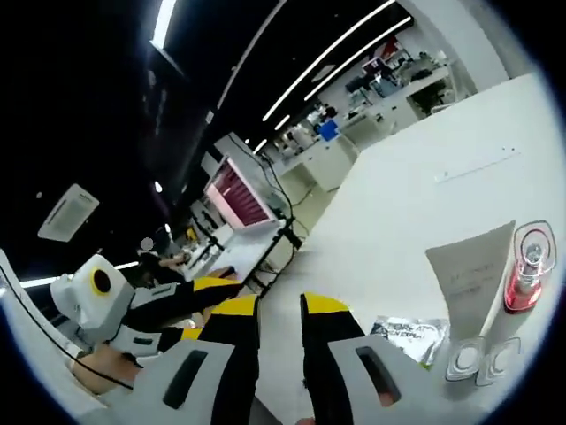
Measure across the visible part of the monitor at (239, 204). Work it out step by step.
True size ≈ 22.1 cm
Edges: (215, 172), (255, 225)
Size in the image = √((255 − 215)² + (225 − 172)²) = 66 px
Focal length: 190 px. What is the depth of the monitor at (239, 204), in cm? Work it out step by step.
Depth = focal length × true size ÷ size in the image = 190 × 22.1 ÷ 66 = 63.6 cm
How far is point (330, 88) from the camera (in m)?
4.43
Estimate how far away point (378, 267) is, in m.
0.33
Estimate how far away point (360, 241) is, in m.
0.43
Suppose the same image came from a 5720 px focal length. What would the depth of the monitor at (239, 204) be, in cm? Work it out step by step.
Depth = focal length × true size ÷ size in the image = 5720 × 22.1 ÷ 66 = 1915.3 cm
